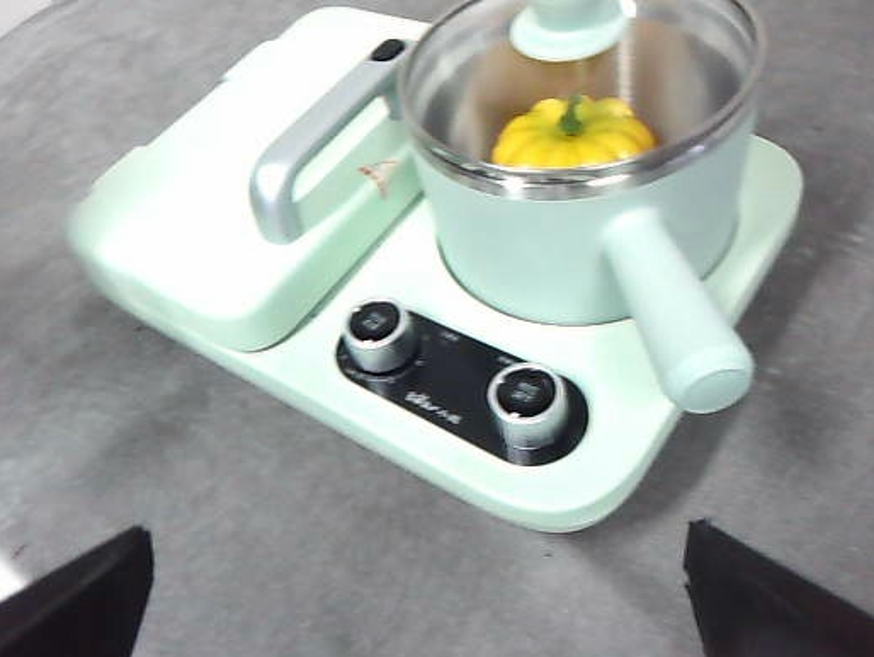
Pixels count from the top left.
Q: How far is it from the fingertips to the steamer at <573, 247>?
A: about 8.9 inches
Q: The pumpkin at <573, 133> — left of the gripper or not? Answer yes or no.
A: no
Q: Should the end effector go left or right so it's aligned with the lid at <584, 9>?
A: right
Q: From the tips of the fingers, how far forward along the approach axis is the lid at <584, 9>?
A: about 9.5 inches
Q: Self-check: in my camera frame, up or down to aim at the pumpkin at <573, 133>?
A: up
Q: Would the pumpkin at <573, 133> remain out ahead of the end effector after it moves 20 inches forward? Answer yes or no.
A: no
